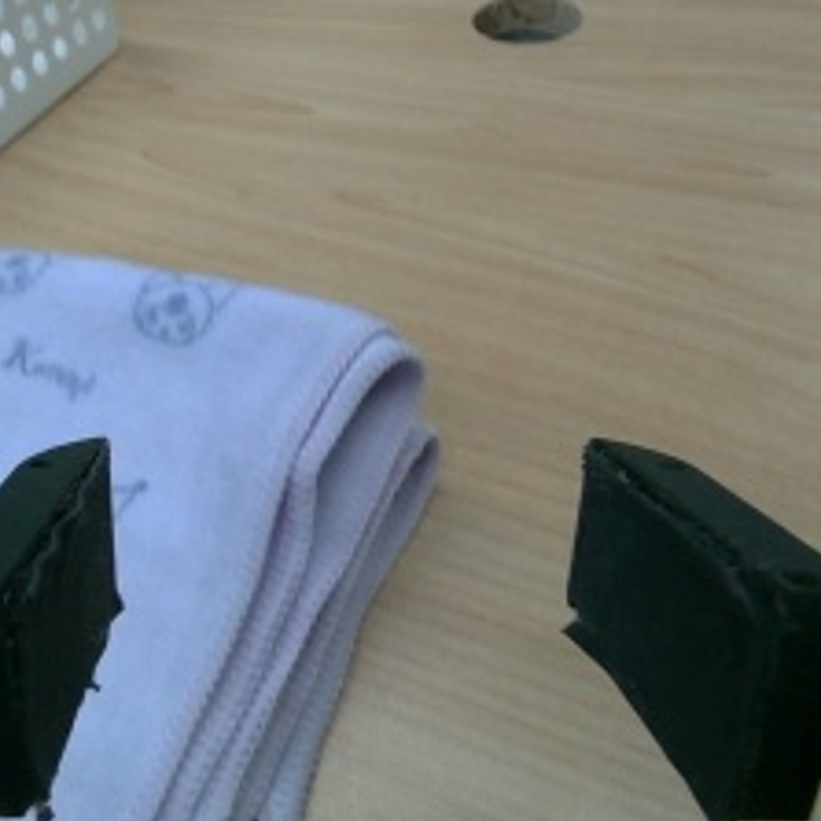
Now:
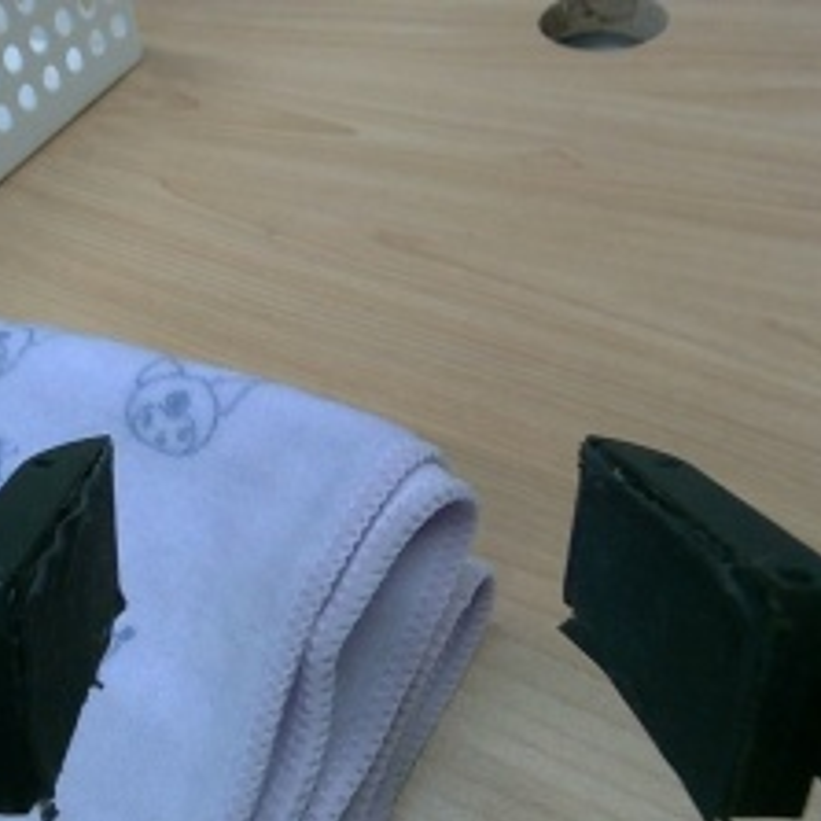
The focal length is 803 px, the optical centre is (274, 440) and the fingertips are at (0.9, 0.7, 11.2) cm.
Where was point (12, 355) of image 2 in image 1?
[32, 273]
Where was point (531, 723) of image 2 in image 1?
[473, 558]
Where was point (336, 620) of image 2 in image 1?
[315, 448]
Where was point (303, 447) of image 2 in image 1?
[284, 330]
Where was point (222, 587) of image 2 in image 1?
[220, 441]
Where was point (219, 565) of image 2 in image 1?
[216, 425]
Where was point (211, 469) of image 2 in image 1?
[207, 354]
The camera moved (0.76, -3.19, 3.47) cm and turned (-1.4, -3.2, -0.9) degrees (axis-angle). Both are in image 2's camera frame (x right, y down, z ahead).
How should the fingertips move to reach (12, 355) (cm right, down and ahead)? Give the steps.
Match in image 1: (32, 273)
Lens distortion: small
With the camera's turn undone = (32, 273) rotated by (1.4, 3.2, 0.9) degrees = (82, 252)
Parallax in y = 252 - 355 = -103 px
Pixels from centre = 252 - 440 = -188 px
Depth = (focal length * move down - pixels from centre * move ahead) / parallax = (803 * (-3.19) - (-188) * 3.47) / (-103) = (-2561.57 - (-652.36)) / (-103) = -1909.21 / (-103) = 18.5 cm
Right of the camera = (x - centre x) * depth / focal length = (12 - 274) * 18.5 / 803 = -6.0 cm
Down from the camera = (y - centre y) * depth / focal length = (355 - 440) * 18.5 / 803 = -2.0 cm
From the fingertips = (right, down, depth) - fingertips = (-6.0, -2.0, 18.5) - (0.9, 0.7, 11.2) = (-6.9, -2.7, 7.3) cm
Is that point where the fingertips would close? no
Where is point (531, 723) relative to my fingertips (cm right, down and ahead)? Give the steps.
Match in image 1: (473, 558)
Lens distortion: small
With the camera's turn undone = (473, 558) rotated by (1.4, 3.2, 0.9) degrees = (519, 543)
Parallax in y = 543 - 723 = -180 px
Pixels from centre = 543 - 440 = 103 px
Depth = (focal length * move down - pixels from centre * move ahead) / parallax = (803 * (-3.19) - 103 * 3.47) / (-180) = (-2561.57 - 357.41) / (-180) = -2918.98 / (-180) = 16.2 cm
Right of the camera = (x - centre x) * depth / focal length = (531 - 274) * 16.2 / 803 = 5.2 cm
Down from the camera = (y - centre y) * depth / focal length = (723 - 440) * 16.2 / 803 = 5.7 cm
From the fingertips = (right, down, depth) - fingertips = (5.2, 5.7, 16.2) - (0.9, 0.7, 11.2) = (4.3, 5.0, 5.0) cm
Is that point where the fingertips would close? no
